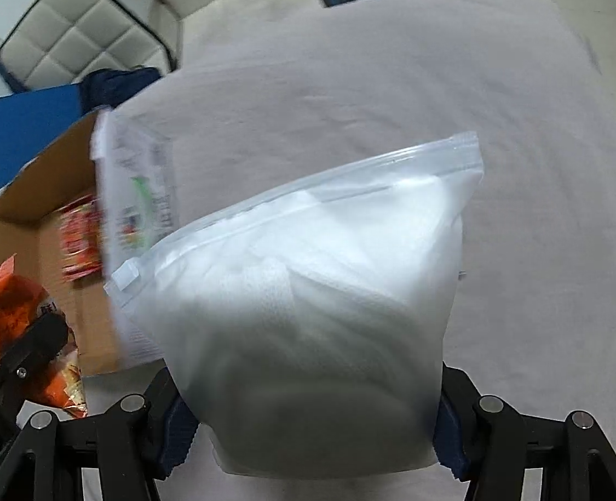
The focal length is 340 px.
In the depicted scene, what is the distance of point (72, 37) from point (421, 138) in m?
1.048

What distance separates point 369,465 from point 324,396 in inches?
1.38

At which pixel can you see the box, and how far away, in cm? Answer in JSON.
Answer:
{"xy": [34, 183], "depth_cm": 36.3}

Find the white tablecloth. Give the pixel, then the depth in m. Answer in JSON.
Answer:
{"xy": [423, 84], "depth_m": 0.309}

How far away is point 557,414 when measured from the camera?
0.803 ft

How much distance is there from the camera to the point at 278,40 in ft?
1.161

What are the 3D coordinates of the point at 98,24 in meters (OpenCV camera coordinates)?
(-0.625, -0.665, 0.686)

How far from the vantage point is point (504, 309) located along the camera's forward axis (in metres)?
0.274

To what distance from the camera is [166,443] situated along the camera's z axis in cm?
6.8

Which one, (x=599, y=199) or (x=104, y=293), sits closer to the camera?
(x=599, y=199)

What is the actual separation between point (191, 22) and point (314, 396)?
44.95 inches

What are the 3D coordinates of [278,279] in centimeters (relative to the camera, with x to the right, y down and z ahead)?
(-0.7, 0.7, 7.5)

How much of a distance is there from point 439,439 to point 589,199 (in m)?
0.321

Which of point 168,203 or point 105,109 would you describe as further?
point 168,203

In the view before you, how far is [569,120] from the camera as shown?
26.1cm

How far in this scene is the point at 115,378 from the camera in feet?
1.252

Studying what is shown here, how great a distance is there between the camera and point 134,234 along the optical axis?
0.996ft

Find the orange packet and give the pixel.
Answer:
(7,309)

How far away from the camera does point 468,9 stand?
0.299 m

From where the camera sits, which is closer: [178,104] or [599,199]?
[599,199]
